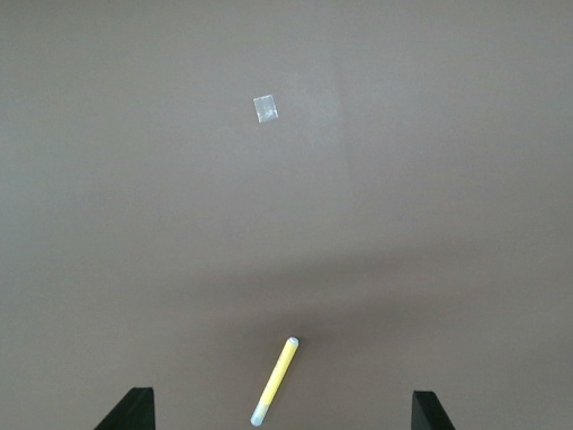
Question: i need the depth for pixel (421, 59)
Measure in cm. Reply in plain English.
Answer: 52.6 cm or so.

Question: what depth is pixel (355, 364) at
Measure in cm. Reply in plain English.
Answer: Maybe 56.8 cm.

Question: What depth would a depth sensor at the camera report for pixel (544, 370) in cm? Reply in plain English.
Answer: Its depth is about 55.1 cm.

Question: I need to know if pixel (239, 59) is closer than 100 cm to the camera. Yes or no?
Answer: Yes.

Question: What's the z-distance of pixel (472, 288) from the camera in cm? Reply in plain English.
Answer: Looks like 54.8 cm.

Question: Give the 3D distance separating pixel (239, 109) and pixel (421, 59). Measure in cm. Reply in plain English.
Answer: It's about 23.0 cm.

Question: Checking: how far is pixel (239, 109) from my camera right now in cm? Reply in plain English.
Answer: That's 54.7 cm.

Question: what's the real distance pixel (355, 364) to pixel (544, 370)
Measure in cm. Reply in plain English.
Answer: About 25.4 cm, straight-line.

